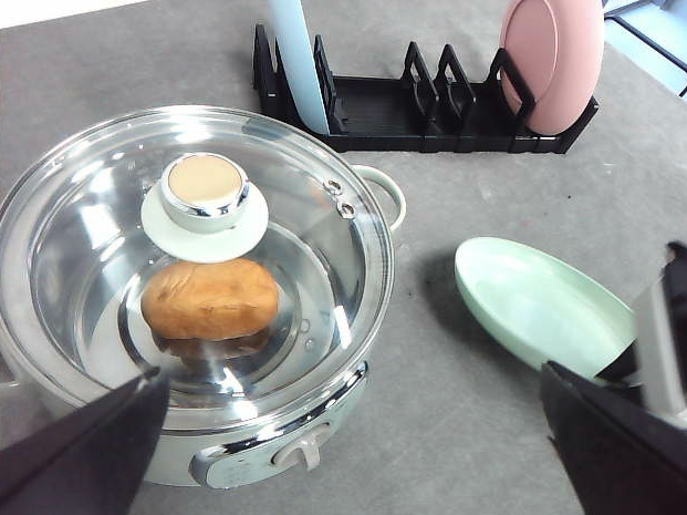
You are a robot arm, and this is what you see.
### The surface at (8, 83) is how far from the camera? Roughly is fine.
56 cm or so.

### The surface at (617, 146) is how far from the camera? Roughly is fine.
71 cm or so.

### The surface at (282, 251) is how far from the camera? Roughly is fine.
45 cm or so.

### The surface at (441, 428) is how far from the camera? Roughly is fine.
43 cm or so.

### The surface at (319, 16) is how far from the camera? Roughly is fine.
75 cm or so.

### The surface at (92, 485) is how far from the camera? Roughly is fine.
8 cm or so.

